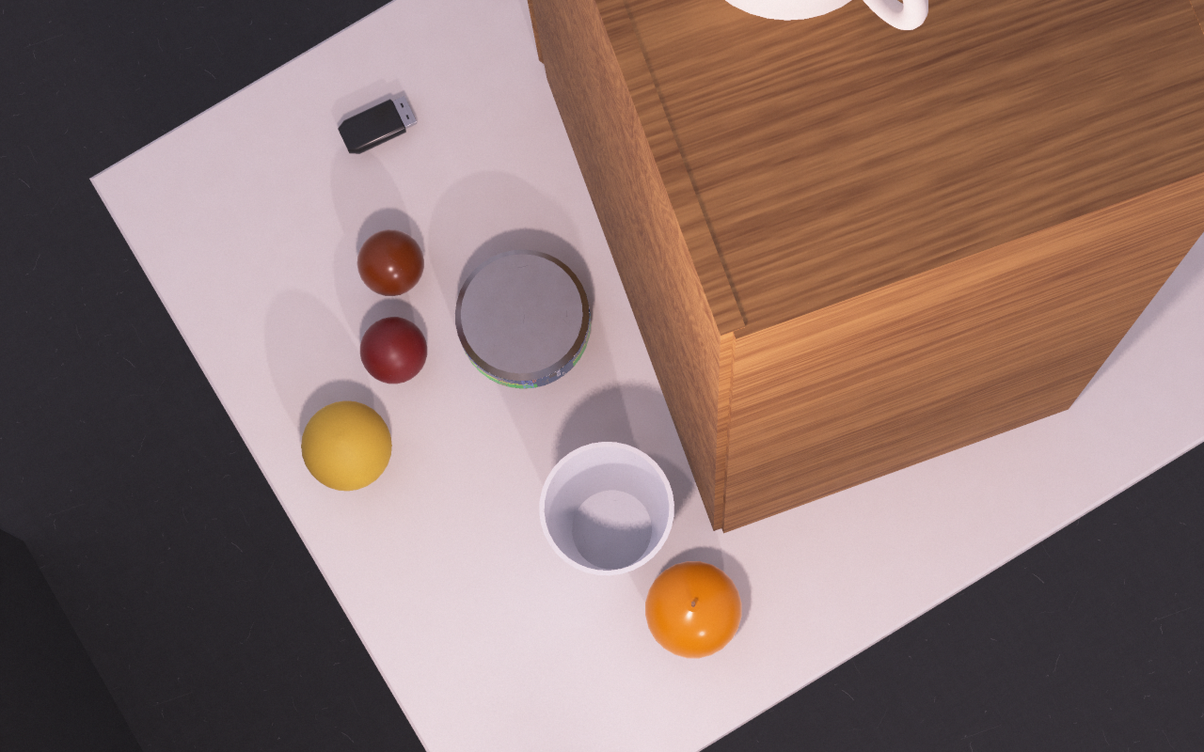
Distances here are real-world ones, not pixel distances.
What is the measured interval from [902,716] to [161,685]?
689mm

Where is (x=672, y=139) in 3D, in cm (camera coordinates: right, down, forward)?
(2.9, -9.8, 113.1)

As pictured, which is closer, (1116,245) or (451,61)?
(1116,245)

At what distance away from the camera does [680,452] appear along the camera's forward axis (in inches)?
68.08

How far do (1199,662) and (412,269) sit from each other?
3.555ft

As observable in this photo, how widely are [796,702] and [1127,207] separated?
1426mm

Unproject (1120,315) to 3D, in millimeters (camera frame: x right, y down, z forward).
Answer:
(271, -32, 1420)

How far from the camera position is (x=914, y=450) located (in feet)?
5.434

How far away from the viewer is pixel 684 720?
169.8 centimetres

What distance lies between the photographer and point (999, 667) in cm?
251.2

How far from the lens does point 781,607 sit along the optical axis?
5.606 feet

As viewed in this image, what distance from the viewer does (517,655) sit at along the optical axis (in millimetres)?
1709

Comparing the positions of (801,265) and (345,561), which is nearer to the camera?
(801,265)

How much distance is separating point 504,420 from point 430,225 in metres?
0.138

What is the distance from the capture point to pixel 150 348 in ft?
8.520

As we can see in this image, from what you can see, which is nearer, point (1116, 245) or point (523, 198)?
point (1116, 245)

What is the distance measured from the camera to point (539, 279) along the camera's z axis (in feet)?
5.635
